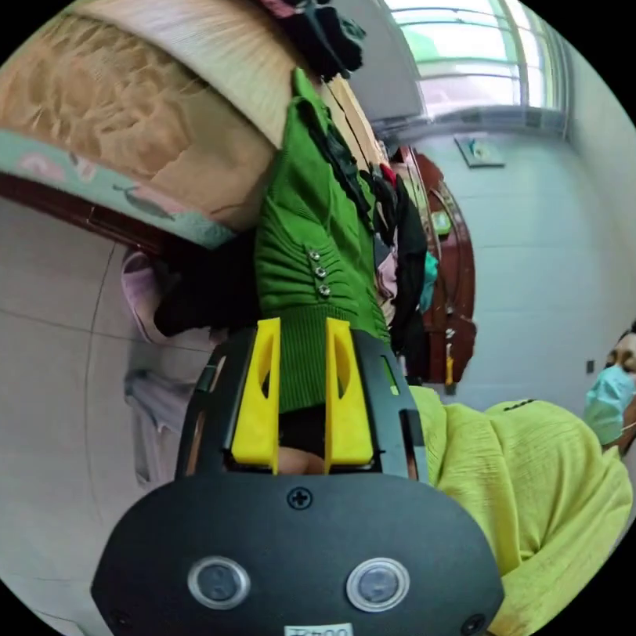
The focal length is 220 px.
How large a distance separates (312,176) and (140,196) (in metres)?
0.316

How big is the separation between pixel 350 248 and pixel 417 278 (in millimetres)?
674

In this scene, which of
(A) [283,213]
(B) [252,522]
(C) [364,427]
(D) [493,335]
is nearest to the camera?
(B) [252,522]

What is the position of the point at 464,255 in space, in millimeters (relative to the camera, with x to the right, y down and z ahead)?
(1342, -574, 1741)

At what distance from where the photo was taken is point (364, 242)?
27.95 inches

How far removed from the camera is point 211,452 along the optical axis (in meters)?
0.056

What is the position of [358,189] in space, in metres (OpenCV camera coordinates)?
(0.142, -0.432, 0.675)

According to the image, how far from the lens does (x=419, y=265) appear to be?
3.541 feet

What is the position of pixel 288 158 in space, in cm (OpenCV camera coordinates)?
(-4.3, -26.4, 31.0)

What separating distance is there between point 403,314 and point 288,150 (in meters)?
0.971

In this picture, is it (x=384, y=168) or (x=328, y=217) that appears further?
(x=384, y=168)

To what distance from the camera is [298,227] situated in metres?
0.325

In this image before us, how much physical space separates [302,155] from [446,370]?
5.654 feet

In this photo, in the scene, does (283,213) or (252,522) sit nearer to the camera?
(252,522)

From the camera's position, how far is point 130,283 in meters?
0.514

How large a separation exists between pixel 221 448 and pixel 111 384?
0.734 metres

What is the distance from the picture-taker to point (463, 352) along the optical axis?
62.21 inches

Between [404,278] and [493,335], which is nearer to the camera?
[404,278]

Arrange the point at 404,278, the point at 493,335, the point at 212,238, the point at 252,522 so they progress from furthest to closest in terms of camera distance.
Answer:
the point at 493,335, the point at 404,278, the point at 212,238, the point at 252,522

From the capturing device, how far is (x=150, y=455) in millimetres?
430

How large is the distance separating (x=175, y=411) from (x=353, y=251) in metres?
0.611

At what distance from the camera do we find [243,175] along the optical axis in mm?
296

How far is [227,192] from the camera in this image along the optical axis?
1.028ft
